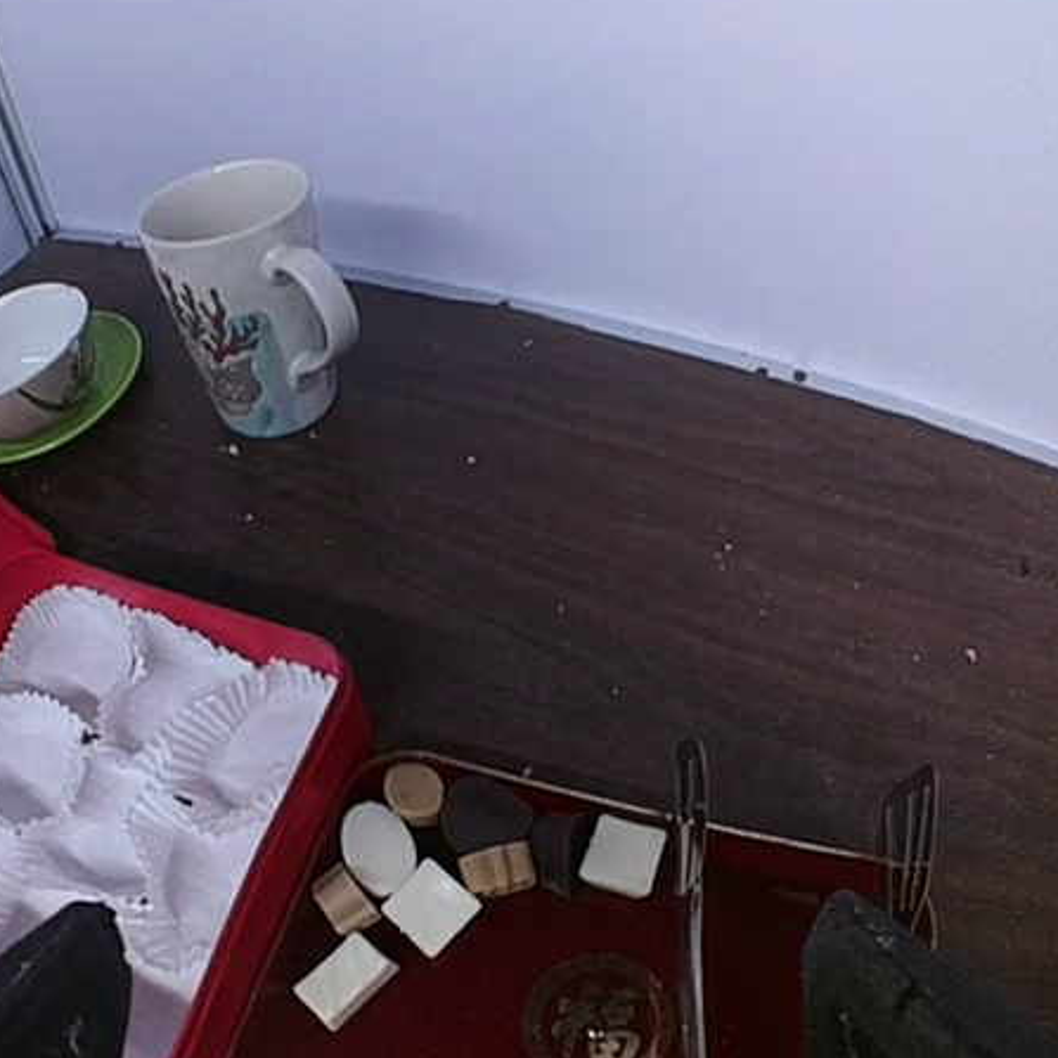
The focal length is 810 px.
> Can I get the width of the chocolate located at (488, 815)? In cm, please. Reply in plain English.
To fit around the chocolate located at (488, 815), the fingers should spread 3.3 cm.
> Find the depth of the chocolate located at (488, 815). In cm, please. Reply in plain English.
Measured from the camera, the chocolate located at (488, 815) is 29.0 cm away.
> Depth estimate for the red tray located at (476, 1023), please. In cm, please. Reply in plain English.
The distance from the camera to the red tray located at (476, 1023) is 25.5 cm.
